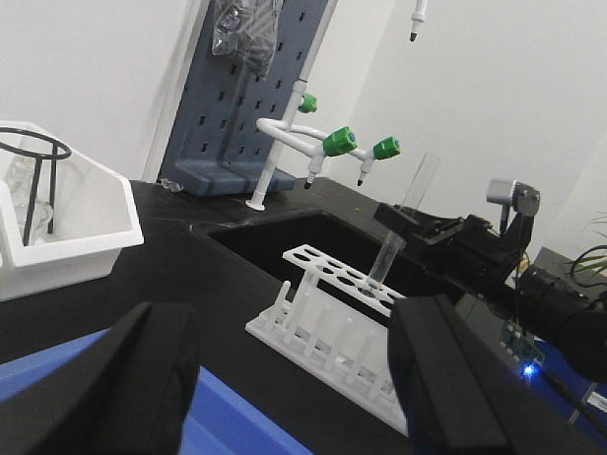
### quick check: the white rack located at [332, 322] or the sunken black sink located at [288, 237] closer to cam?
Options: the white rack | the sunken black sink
the white rack

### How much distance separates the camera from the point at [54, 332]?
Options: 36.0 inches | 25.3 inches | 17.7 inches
17.7 inches

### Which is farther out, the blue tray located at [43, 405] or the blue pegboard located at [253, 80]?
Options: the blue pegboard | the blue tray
the blue pegboard

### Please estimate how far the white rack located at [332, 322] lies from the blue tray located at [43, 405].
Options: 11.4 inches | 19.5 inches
19.5 inches

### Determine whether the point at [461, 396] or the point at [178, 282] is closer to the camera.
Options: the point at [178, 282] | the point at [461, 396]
the point at [461, 396]

